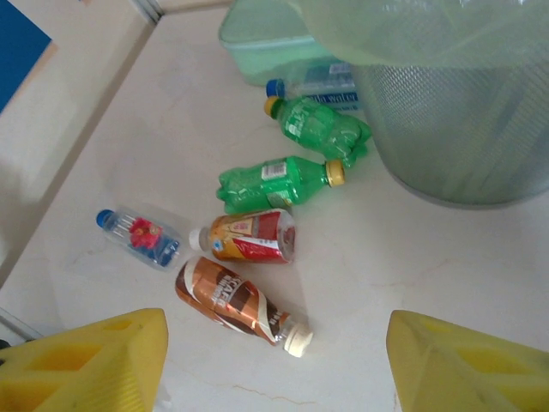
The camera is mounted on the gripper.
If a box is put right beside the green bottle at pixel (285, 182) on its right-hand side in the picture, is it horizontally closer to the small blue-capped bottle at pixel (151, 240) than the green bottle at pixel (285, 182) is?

no

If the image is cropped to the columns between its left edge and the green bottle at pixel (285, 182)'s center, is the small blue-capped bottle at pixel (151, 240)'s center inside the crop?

yes

